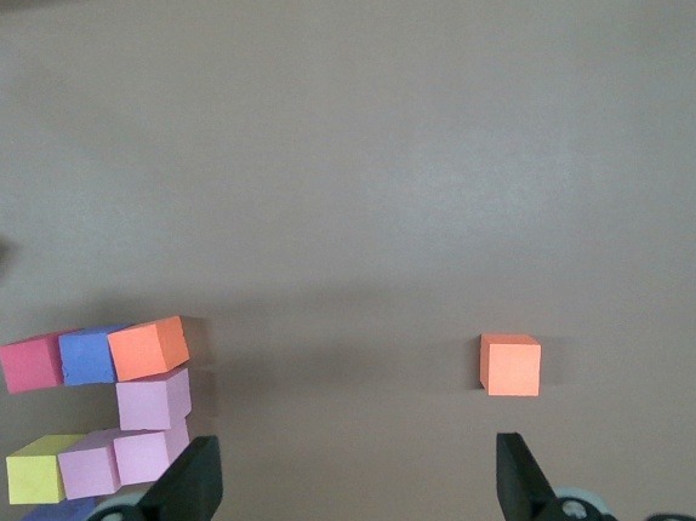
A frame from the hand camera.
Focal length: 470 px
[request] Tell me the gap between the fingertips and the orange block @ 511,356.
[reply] approximately 411 millimetres
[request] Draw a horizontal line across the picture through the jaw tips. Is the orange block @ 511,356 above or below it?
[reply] above
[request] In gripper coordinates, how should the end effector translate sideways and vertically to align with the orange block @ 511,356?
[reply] right 154 millimetres, then down 84 millimetres
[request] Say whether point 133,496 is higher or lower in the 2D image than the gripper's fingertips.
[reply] lower
